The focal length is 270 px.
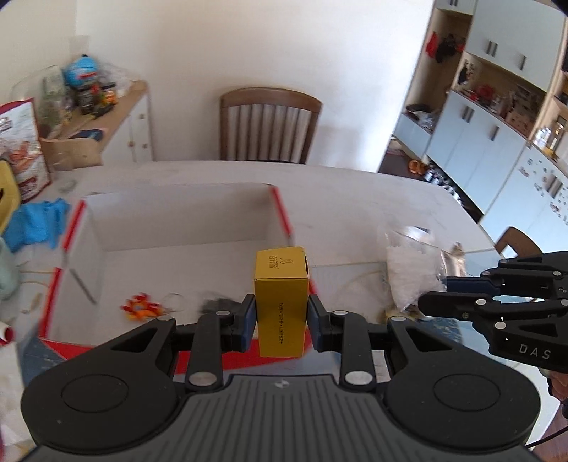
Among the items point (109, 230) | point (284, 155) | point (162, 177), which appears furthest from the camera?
point (284, 155)

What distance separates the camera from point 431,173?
2384mm

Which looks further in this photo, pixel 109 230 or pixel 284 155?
pixel 284 155

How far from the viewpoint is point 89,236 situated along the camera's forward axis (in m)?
0.31

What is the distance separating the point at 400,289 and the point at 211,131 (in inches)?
47.41

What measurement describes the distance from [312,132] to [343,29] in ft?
1.75

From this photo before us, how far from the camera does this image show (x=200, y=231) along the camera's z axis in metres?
0.39

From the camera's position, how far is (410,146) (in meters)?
2.72

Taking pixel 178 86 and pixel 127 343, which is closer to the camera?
pixel 127 343

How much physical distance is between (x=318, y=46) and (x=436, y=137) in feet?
6.49

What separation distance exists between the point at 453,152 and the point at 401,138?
0.85 m

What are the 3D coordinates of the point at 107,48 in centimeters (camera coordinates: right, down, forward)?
(-73.7, -79.8, 72.4)

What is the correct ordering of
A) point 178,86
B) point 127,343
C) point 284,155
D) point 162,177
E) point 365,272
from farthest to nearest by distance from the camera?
point 284,155
point 178,86
point 162,177
point 365,272
point 127,343

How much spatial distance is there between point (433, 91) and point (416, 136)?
72.4 centimetres

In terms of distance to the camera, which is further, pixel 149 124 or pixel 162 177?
pixel 149 124

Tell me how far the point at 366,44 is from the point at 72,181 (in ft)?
4.21

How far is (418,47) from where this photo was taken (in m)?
0.99

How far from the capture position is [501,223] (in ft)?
5.46

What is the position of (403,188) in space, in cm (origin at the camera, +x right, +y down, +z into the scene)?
(33.0, -12.8, 65.5)

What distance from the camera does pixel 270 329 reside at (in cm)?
15.1

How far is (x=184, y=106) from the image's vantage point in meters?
1.04

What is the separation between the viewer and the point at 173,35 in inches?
31.07

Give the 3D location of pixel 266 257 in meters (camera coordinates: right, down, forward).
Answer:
(-0.008, 0.012, 0.151)
